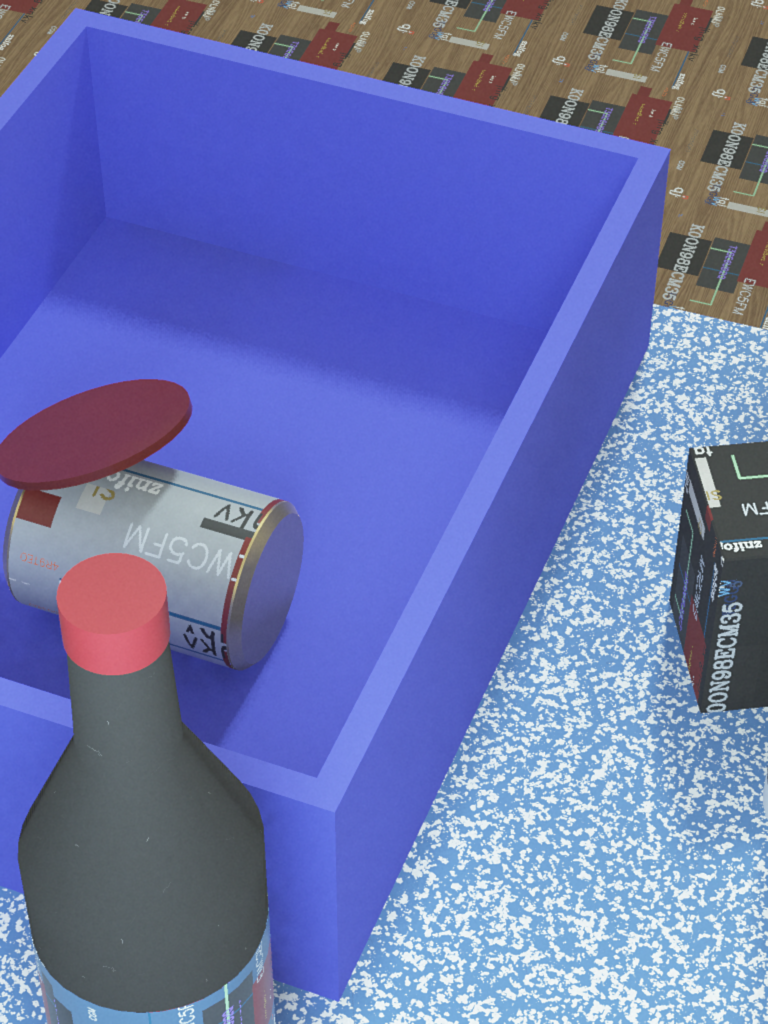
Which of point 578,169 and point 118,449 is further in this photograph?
point 578,169

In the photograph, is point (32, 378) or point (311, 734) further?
point (32, 378)

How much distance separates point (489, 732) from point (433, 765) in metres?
0.051

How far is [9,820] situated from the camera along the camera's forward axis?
0.915 m

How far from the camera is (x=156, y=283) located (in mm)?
1201

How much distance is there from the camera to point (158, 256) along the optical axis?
3.986ft

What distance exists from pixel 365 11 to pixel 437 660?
1.883 meters

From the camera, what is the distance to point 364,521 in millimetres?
1087

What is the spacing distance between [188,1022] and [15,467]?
0.320 meters

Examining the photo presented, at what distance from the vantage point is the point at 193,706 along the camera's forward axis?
39.84 inches

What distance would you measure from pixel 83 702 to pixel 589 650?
1.326 feet

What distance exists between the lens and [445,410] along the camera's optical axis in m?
1.137

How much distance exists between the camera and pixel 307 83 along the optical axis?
3.692 feet

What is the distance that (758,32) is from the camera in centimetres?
266.9

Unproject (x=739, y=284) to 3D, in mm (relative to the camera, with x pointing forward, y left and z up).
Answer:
(2372, -351, 225)

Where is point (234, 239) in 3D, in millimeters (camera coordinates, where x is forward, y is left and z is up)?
(1213, 76, 138)

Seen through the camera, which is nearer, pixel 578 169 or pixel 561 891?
pixel 561 891

